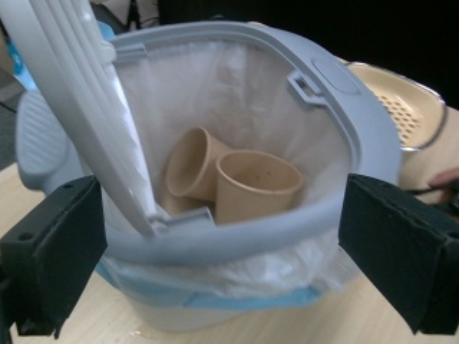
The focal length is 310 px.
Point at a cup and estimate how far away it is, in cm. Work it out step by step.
Pixel: (277, 184)
Edge pixels: (217, 187), (301, 187)
Size in the image = 301 - 217 = 84 px
Real size: about 7.1 cm
Depth = focal length * real size / size in the image = 310 * 7.1 / 84 = 26.2 cm
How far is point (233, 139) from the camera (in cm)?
33.0
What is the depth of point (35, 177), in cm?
15.7
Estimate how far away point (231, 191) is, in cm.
26.0
